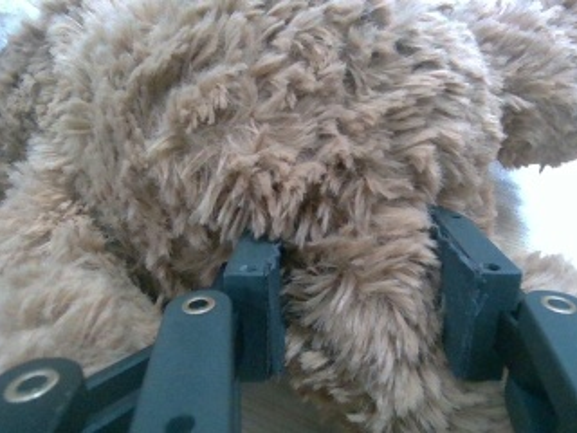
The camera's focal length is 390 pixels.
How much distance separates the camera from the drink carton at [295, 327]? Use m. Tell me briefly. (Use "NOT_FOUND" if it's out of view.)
NOT_FOUND
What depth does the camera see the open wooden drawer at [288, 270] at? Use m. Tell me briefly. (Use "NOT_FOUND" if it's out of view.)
NOT_FOUND
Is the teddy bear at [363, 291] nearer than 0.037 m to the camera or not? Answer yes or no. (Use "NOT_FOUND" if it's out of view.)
no
